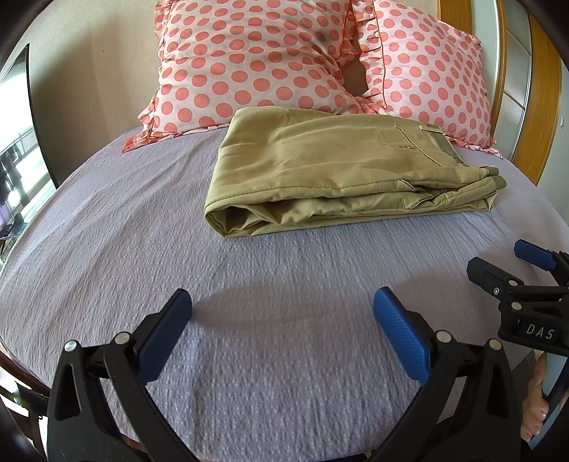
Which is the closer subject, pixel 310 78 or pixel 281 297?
pixel 281 297

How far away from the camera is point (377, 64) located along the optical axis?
363 millimetres

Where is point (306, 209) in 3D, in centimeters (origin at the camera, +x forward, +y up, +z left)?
(14.2, 1.5, -1.4)

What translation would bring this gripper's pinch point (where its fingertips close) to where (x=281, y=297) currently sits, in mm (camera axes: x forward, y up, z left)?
(-12, -1, 1)

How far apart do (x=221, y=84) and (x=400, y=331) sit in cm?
41.4

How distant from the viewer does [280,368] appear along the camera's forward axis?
90 millimetres

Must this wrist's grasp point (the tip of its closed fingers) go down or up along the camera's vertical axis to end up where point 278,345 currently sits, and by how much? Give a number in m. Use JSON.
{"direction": "down", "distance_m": 0.021}

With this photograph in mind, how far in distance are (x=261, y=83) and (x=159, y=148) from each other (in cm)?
20.9

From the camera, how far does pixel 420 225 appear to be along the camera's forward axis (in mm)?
161

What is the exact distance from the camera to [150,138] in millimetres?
330

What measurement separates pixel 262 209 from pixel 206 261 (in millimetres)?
50

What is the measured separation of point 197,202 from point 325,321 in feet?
0.475

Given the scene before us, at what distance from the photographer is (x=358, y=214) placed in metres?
0.151

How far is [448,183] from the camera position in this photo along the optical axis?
0.152 m

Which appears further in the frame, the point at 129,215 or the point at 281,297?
the point at 129,215

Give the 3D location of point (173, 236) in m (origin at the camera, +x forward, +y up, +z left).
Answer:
(0.153, -0.003, 0.085)

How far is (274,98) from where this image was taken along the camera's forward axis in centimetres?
33.3

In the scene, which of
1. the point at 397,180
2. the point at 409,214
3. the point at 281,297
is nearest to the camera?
the point at 281,297

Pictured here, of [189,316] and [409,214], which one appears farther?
[409,214]

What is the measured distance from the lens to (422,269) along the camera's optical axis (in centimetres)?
12.8

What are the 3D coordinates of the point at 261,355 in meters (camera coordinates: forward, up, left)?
(0.094, -0.060, 0.011)

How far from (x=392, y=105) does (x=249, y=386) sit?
512 millimetres

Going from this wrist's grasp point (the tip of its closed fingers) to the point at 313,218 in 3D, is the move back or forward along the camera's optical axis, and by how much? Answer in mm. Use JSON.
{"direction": "forward", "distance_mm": 21}

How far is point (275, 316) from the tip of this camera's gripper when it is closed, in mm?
23

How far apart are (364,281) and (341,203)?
53 mm

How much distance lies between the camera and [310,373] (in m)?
0.088

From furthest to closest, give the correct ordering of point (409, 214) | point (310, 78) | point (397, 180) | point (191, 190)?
point (310, 78) → point (191, 190) → point (409, 214) → point (397, 180)
